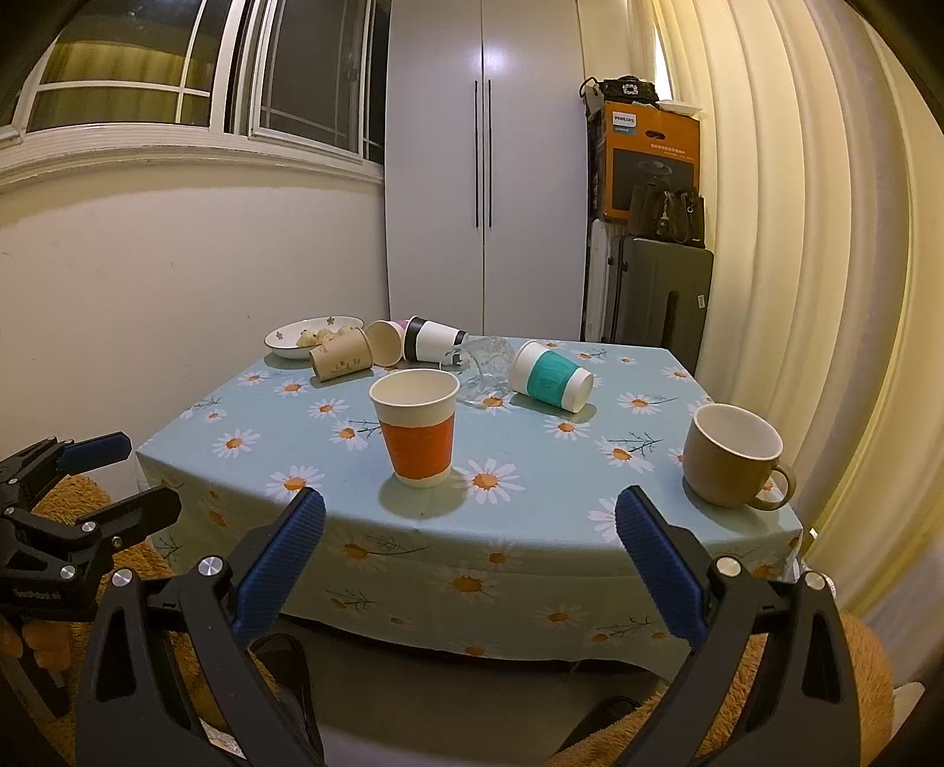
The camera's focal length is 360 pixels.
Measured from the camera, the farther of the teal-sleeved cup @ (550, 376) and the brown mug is the teal-sleeved cup.
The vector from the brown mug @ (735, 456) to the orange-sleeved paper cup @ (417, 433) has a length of 266 mm.
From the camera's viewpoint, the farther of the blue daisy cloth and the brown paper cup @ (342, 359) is the brown paper cup.
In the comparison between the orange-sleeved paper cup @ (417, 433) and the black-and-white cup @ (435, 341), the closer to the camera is the orange-sleeved paper cup.
